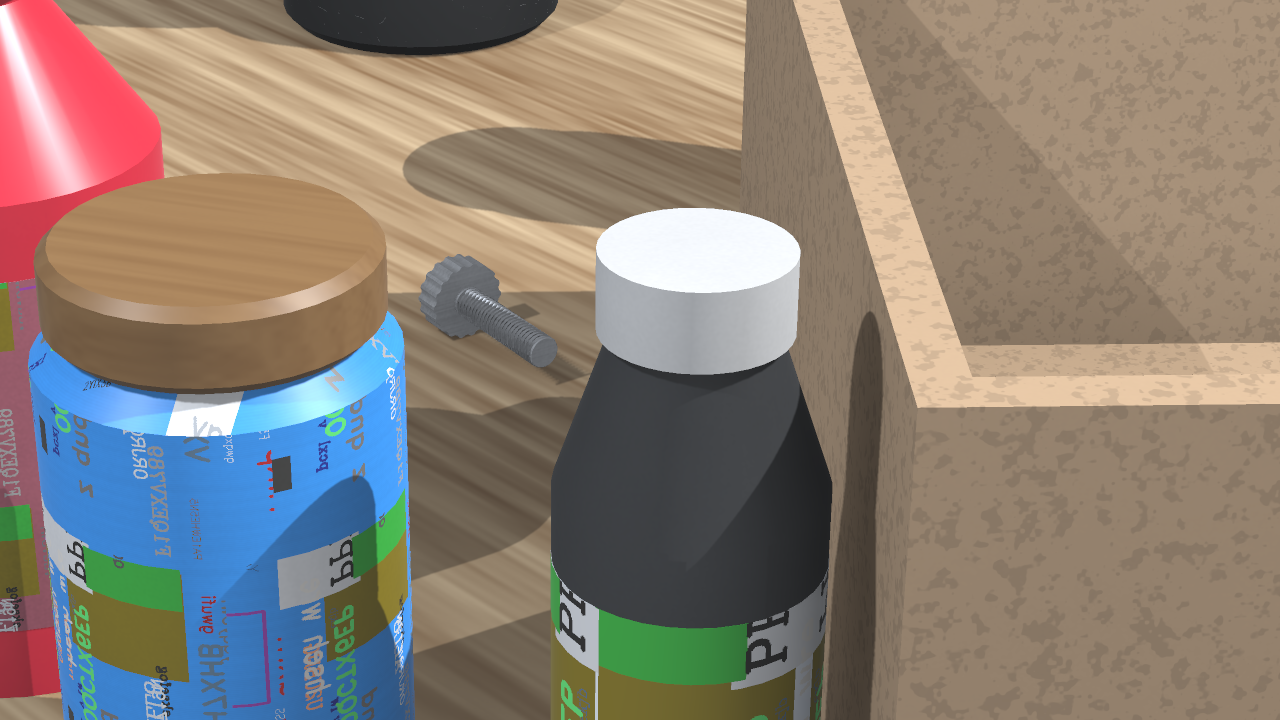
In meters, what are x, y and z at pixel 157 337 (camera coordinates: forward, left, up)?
(0.403, 0.073, 0.003)

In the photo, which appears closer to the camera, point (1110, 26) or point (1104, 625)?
point (1104, 625)

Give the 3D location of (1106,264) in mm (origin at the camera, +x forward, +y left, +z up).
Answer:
(634, -112, 23)

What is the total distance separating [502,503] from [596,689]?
176mm

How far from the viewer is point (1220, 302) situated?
641 mm

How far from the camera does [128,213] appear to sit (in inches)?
17.05

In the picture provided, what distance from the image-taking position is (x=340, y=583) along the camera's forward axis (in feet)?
1.409

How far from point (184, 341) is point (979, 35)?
261 millimetres

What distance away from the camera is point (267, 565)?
16.55 inches

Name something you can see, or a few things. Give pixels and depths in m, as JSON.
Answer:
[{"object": "bolt", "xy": [476, 307], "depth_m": 0.637}, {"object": "jar", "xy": [223, 455], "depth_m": 0.410}]

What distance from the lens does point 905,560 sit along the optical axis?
0.376 metres

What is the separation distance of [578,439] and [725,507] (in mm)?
26

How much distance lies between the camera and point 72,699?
44.6 centimetres

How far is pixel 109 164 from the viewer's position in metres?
0.476

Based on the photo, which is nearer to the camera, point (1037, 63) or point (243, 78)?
point (1037, 63)

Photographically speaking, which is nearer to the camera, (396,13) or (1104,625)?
(1104,625)

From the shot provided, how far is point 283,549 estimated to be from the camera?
1.378 feet

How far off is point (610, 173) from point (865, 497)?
0.337 metres
